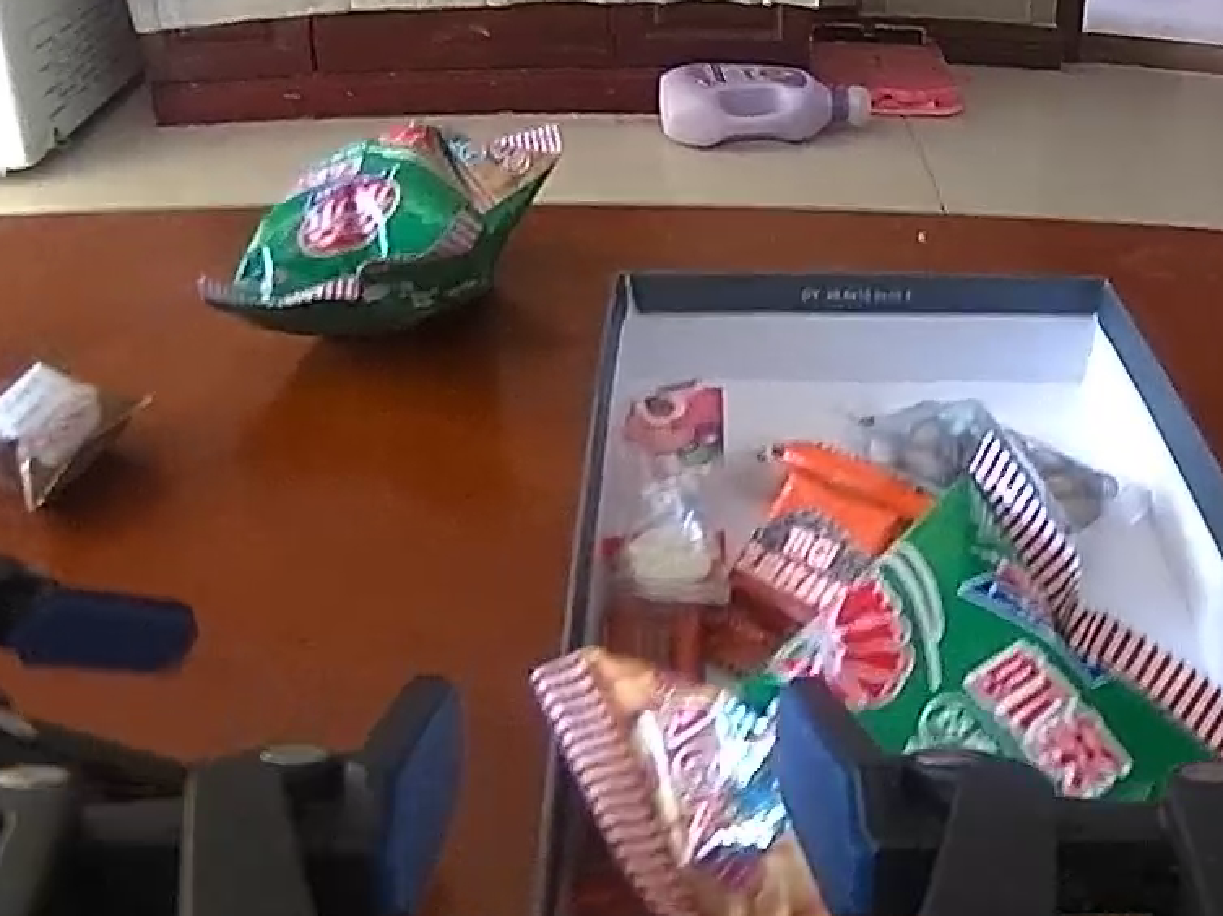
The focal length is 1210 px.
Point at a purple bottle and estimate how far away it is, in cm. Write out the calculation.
Location: (762, 103)
Edges: (658, 106), (850, 106)
Size in the image = 850 - 658 = 192 px
Real size: about 30.1 cm
Depth = focal length * real size / size in the image = 1210 * 30.1 / 192 = 189.7 cm
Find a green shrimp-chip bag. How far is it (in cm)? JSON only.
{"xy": [989, 663], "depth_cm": 21.1}
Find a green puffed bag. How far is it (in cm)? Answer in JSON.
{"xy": [372, 241], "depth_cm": 41.1}
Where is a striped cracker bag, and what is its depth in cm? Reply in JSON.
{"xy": [697, 793], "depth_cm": 21.3}
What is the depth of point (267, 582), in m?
0.335
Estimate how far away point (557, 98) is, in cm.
194.3
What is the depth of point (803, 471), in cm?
31.5
